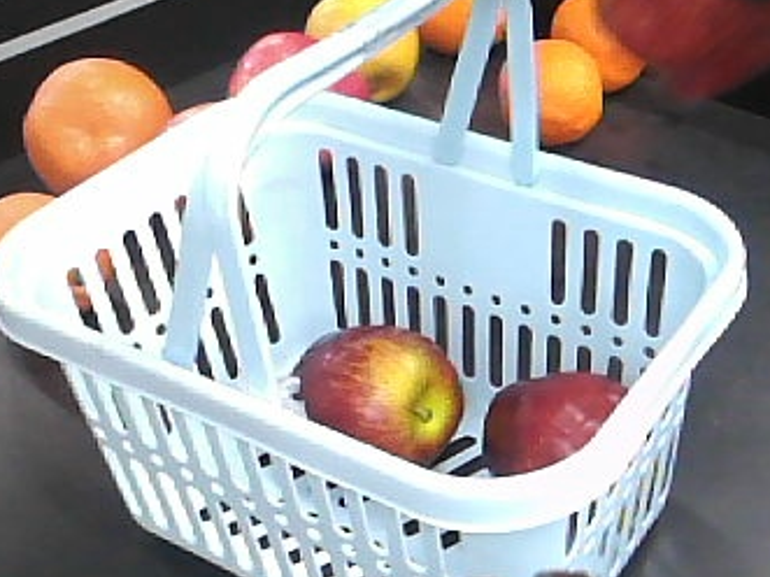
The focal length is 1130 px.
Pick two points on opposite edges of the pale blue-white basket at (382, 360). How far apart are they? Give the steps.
True size ≈ 25.3 cm
Opposite edges: (173, 541), (605, 170)
Size in pixels = sqrt((605 - 173)^2 + (541 - 170)^2) = 569 px
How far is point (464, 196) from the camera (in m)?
0.53
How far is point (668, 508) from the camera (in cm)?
54.9
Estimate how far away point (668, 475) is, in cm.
52.7
